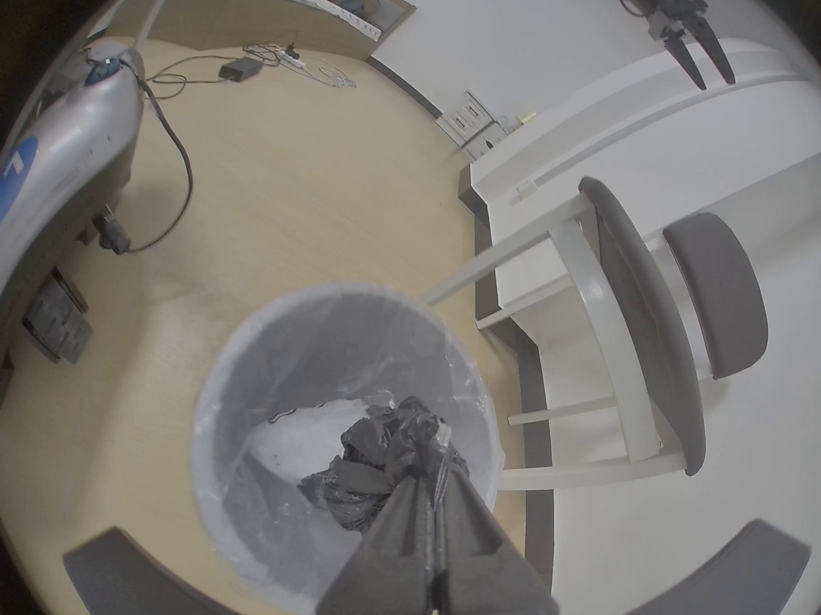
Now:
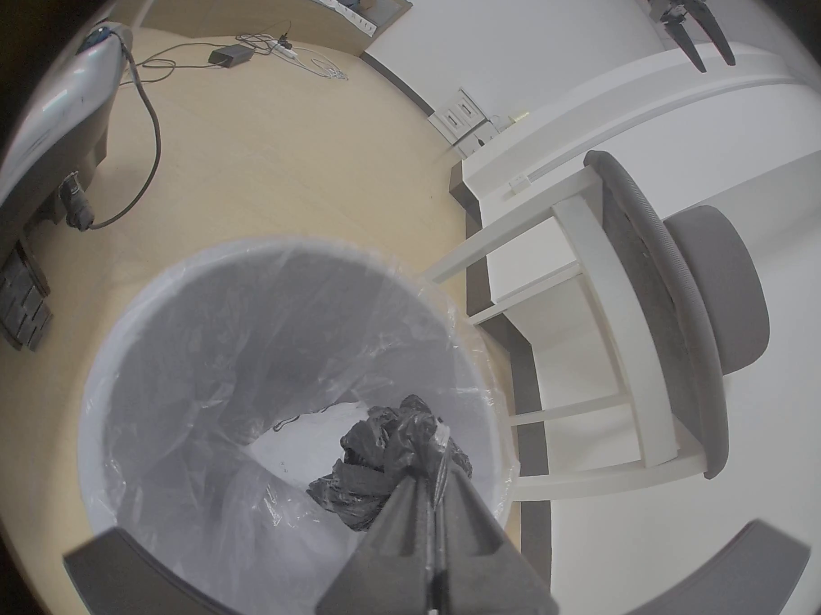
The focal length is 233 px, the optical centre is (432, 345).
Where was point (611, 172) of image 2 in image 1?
[601, 199]
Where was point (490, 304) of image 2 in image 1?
[498, 308]
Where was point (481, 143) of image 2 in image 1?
[489, 145]
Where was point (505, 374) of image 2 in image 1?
[512, 374]
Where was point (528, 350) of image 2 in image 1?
[535, 352]
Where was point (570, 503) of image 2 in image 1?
[571, 493]
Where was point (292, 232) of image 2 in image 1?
[313, 247]
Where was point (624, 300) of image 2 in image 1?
[610, 316]
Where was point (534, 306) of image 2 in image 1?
[540, 310]
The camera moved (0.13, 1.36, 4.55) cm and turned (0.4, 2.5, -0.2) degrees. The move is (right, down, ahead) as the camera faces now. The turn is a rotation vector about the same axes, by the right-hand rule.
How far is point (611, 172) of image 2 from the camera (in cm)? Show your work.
In image 1: (601, 199)
Lens distortion: too large to triangulate
Estimated depth ~ 16.6 cm
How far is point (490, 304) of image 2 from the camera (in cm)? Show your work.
In image 1: (498, 308)
Lens distortion: small
Without the rotation = (498, 308) rotated by (-0.4, -2.5, 0.2) degrees = (487, 310)
Parallax in y = 310 - 304 = 6 px, too small to triangulate
Estimated depth ~ 68.4 cm
